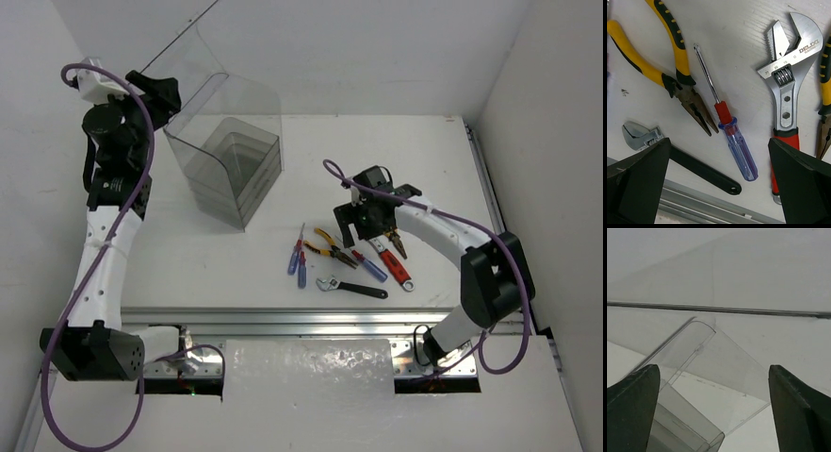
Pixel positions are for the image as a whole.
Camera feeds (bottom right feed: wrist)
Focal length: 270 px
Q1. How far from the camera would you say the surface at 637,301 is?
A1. 23.5 inches

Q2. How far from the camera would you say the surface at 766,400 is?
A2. 33.5 inches

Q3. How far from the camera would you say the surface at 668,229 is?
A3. 19.1 inches

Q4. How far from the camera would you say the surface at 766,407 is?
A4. 33.4 inches

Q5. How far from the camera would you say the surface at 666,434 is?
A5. 21.1 inches

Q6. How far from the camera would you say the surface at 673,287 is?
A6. 22.5 inches

